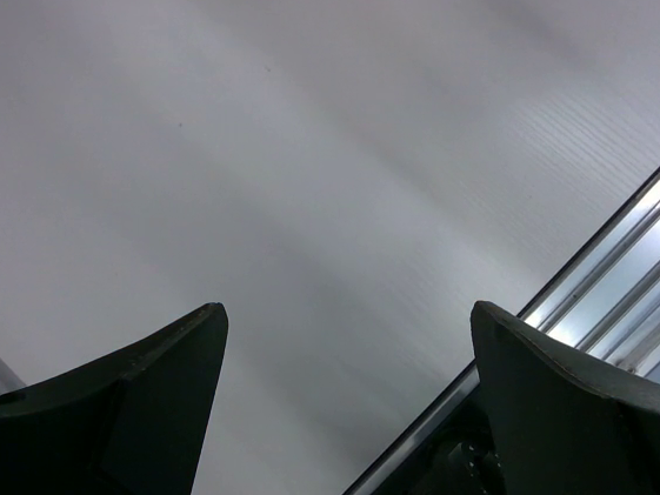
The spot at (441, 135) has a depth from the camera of 13.6 inches.
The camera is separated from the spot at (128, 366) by 3.7 inches.
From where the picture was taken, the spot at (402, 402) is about 13.9 inches away.
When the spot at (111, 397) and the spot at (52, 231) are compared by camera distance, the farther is the spot at (52, 231).
